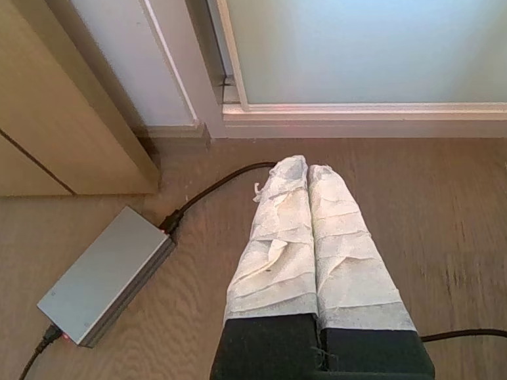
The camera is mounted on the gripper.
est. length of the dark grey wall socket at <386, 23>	no dark grey wall socket in this image
